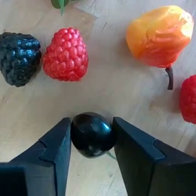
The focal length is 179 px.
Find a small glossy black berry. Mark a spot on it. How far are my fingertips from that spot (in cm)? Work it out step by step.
Where the fingertips would meet: pixel (95, 127), depth ≈ 10.9 cm
Small glossy black berry: pixel (91, 134), depth ≈ 9.2 cm
Ahead = object depth - fingertip depth = 9.2 - 10.9 = -1.7 cm
Right of the fingertips ≈ -0.4 cm
Down from the fingertips ≈ 0.1 cm
Straight-line distance = sqrt(ahead^2 + right^2 + down^2) = sqrt((-1.7)^2 + (-0.4)^2 + 0.1^2) = 1.7 cm
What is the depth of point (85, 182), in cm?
11.7
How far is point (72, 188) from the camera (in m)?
0.118
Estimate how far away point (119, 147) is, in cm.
9.0
